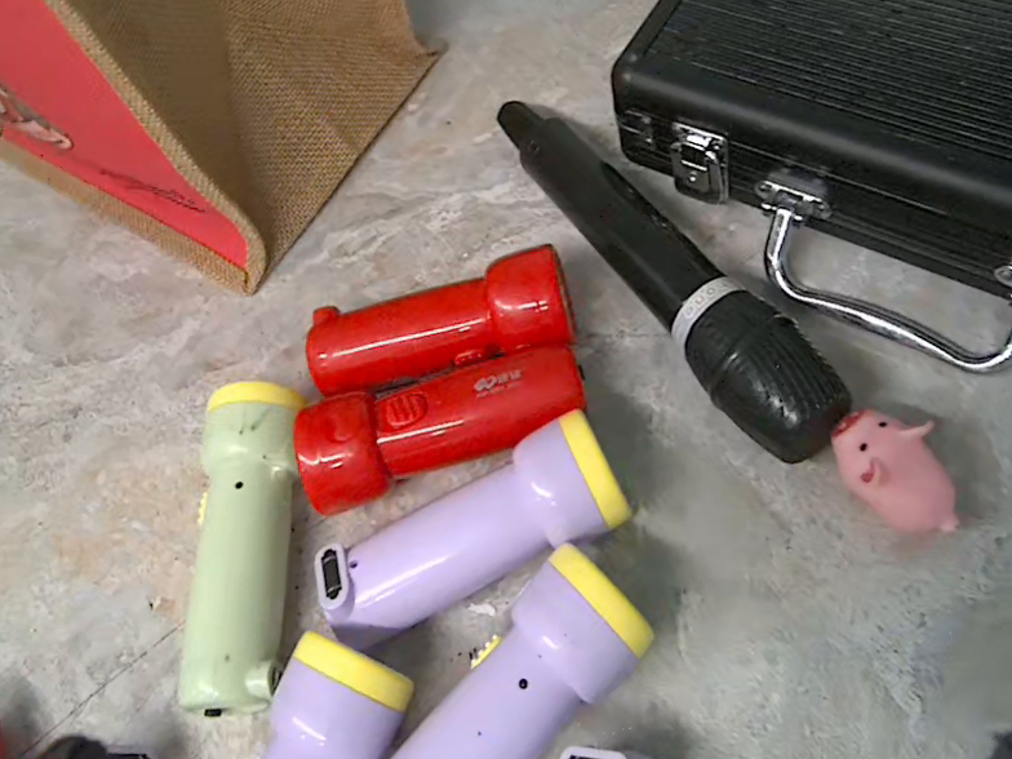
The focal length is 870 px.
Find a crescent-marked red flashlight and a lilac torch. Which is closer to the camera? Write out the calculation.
Crescent-marked red flashlight: at (411, 430), depth: about 36.8 cm
Lilac torch: at (573, 644), depth: about 30.2 cm
Depths: 30.2 < 36.8
Closer: lilac torch
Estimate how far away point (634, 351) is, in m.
0.398
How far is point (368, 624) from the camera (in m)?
0.338
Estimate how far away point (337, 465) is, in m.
0.361
